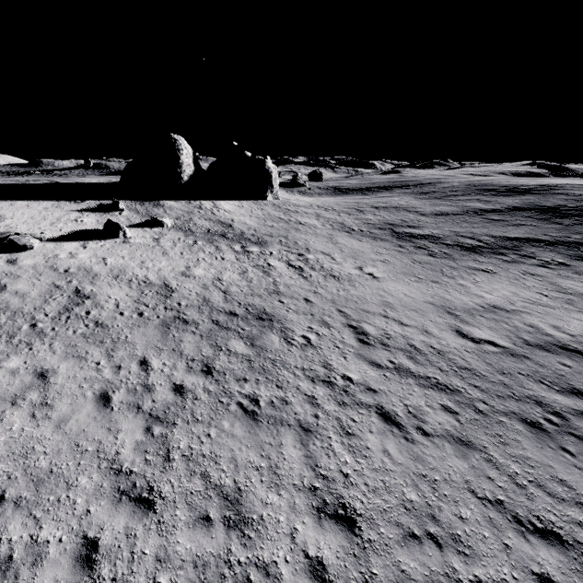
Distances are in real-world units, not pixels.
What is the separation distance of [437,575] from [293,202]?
43.3 metres

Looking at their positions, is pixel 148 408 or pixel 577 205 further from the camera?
pixel 577 205

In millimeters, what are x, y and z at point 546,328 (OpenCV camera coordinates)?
(11711, 1677, 13475)

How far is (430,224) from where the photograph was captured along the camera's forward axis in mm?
33004

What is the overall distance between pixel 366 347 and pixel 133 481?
860 cm

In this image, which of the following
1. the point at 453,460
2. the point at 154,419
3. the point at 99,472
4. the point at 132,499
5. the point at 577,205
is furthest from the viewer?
the point at 577,205

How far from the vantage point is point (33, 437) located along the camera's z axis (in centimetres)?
716

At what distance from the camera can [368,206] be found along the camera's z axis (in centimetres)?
4368

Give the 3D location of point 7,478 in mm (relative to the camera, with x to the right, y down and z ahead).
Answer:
(-5995, 3946, 6283)

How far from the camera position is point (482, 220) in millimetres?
33533

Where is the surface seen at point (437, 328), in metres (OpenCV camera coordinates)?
(6.68, 1.67, 13.42)

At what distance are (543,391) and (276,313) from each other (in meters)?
10.3

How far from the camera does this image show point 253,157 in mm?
40484

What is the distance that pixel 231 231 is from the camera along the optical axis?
26919 millimetres

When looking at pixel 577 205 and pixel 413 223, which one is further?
pixel 577 205

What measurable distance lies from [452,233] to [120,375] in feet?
100

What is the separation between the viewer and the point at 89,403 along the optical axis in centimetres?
823

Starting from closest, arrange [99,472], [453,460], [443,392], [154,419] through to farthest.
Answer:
[99,472] → [453,460] → [154,419] → [443,392]

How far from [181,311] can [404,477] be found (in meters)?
10.5

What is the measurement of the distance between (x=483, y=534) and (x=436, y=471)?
1.37 metres

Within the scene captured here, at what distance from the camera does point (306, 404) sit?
887 cm

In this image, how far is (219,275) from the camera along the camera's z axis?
58.0 feet
